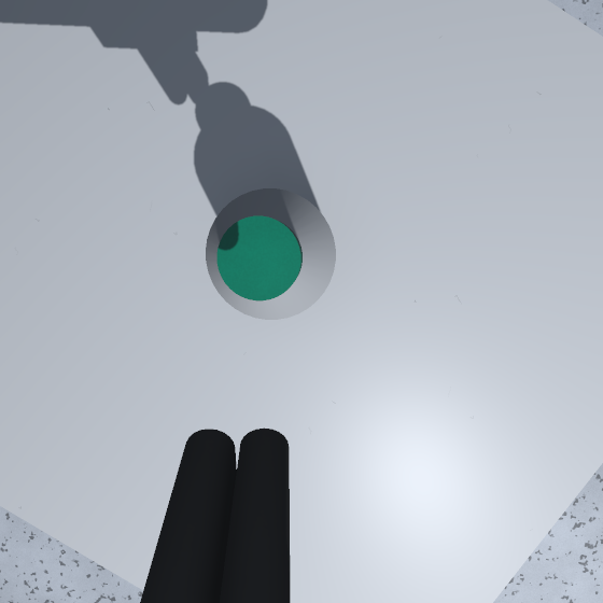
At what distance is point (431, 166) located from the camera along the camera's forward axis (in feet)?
0.863

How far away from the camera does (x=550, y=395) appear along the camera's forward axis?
0.912 ft

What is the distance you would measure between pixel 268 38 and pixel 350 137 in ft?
0.237

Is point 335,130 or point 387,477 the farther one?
point 387,477

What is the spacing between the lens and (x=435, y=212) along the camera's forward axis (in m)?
0.266

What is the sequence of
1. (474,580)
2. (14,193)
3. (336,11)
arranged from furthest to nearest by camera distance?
1. (474,580)
2. (14,193)
3. (336,11)

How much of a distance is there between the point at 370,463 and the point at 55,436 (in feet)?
0.678

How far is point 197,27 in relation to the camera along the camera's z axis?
0.850 ft

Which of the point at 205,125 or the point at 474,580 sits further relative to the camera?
the point at 474,580

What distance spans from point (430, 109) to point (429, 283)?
0.100 m

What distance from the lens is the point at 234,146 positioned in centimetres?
26.7

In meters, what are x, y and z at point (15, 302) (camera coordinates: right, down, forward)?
(-0.181, 0.000, 0.286)

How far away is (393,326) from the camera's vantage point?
0.277 m

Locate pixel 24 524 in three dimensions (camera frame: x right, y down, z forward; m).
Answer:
(-0.188, 0.152, 0.308)

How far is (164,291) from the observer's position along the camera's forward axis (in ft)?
0.921

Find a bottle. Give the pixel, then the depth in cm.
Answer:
(270,253), 16.0 cm

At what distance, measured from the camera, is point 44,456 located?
0.300 m

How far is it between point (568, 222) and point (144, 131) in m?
0.254
